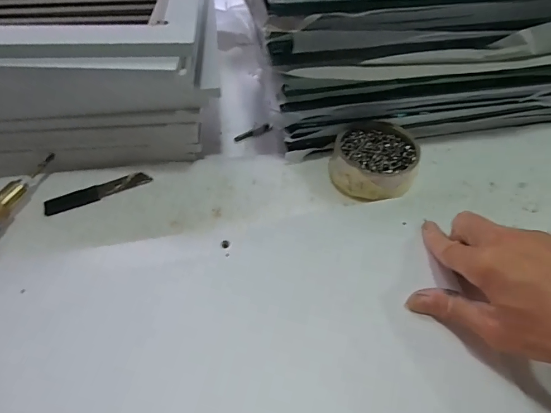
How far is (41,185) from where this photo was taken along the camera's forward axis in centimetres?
38.8

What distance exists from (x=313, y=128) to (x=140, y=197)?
0.192 meters

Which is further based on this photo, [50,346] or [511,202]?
[511,202]

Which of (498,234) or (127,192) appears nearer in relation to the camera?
(498,234)

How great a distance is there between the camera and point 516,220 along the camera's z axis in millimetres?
376

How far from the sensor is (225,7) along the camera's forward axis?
0.585m

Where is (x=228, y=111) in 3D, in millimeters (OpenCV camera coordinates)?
(-64, -127, 510)

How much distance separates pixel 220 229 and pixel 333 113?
0.169 meters

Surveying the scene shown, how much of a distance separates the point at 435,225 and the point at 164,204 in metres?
0.255

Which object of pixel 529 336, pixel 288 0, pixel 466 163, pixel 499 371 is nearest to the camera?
pixel 529 336

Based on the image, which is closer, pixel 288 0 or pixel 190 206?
pixel 288 0

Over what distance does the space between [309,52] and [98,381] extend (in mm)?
320

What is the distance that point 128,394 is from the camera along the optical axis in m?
0.297

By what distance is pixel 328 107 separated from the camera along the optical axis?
0.393 m

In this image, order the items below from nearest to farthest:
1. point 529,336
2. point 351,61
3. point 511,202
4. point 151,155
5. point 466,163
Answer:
point 529,336 < point 351,61 < point 511,202 < point 466,163 < point 151,155

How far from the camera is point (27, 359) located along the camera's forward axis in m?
0.272

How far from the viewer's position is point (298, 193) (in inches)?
15.52

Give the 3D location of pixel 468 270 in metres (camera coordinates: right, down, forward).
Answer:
(0.137, 0.046, 0.270)

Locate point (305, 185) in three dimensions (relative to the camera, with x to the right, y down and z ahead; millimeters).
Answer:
(31, -22, 403)

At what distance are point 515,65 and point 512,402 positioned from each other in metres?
0.302

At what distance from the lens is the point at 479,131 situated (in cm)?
46.4

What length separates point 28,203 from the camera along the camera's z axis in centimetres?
37.4

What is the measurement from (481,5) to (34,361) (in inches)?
18.15
